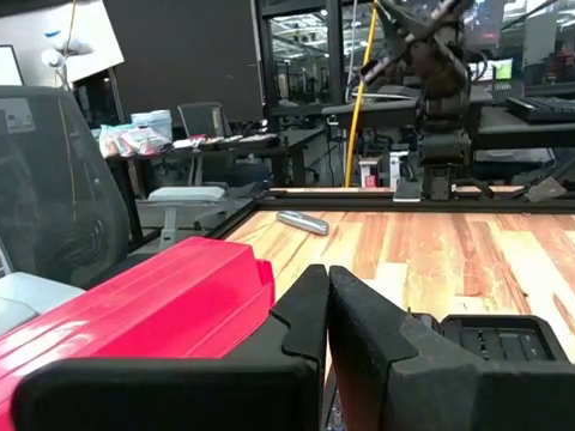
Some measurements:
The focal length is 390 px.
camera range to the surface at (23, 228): 79.6 cm
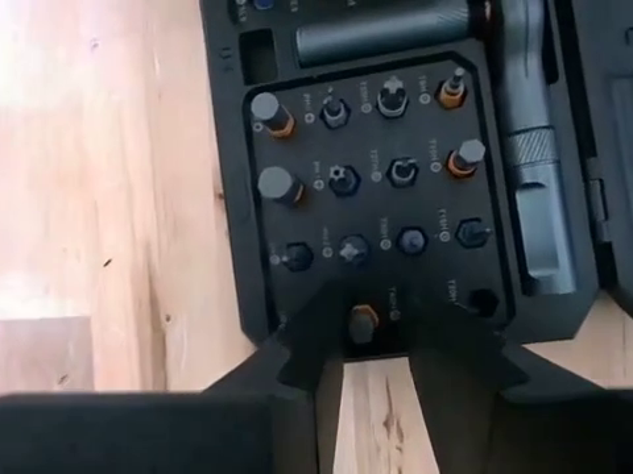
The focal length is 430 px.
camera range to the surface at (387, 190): 10.6 cm
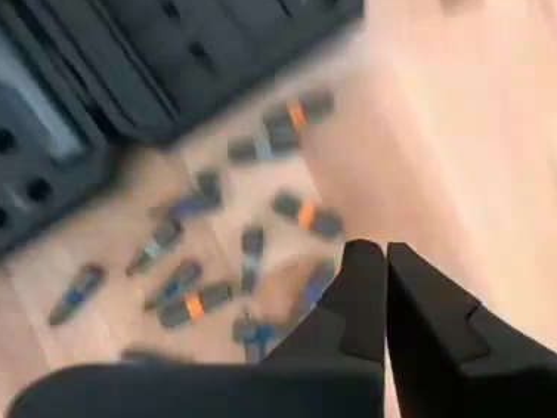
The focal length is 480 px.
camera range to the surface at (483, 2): 15.5 cm
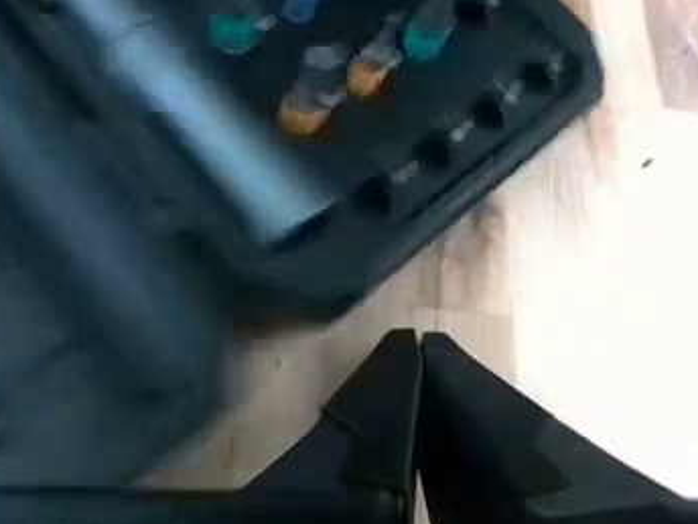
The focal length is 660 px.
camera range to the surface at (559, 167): 14.6 cm
